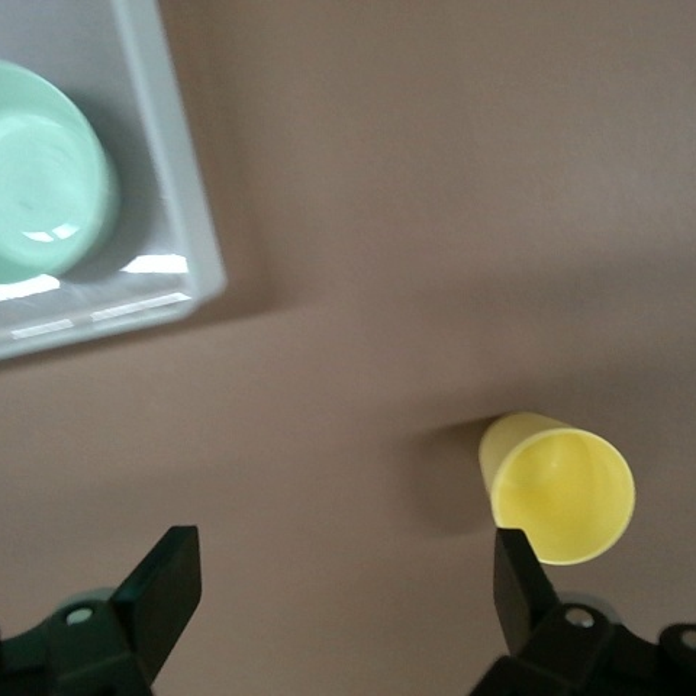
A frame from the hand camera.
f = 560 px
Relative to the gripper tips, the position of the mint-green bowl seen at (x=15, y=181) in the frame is higher.
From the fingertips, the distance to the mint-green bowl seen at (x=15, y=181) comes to 330 millimetres.
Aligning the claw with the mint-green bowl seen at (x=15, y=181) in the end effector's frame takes 218 millimetres left and 153 millimetres up.
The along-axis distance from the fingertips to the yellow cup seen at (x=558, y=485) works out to 188 millimetres.
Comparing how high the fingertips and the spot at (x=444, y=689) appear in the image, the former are higher.
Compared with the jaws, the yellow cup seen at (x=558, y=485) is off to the right.
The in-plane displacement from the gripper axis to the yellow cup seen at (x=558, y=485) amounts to 122 millimetres right and 37 millimetres down.
